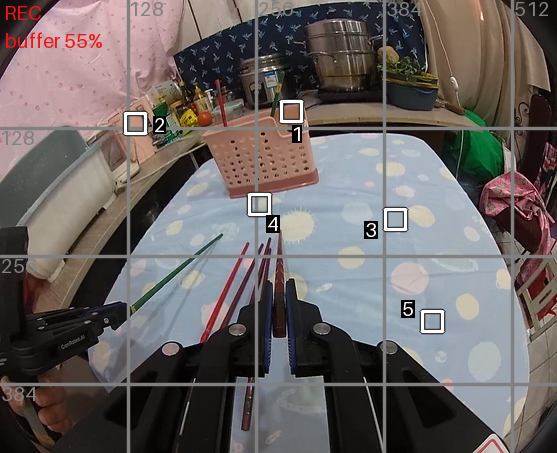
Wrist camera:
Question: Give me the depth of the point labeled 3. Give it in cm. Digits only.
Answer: 28.5

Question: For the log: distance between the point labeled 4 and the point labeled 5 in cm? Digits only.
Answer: 32.9

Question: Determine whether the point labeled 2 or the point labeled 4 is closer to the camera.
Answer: point labeled 4

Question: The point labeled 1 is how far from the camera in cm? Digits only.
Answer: 35.5

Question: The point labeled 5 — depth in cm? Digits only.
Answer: 17.4

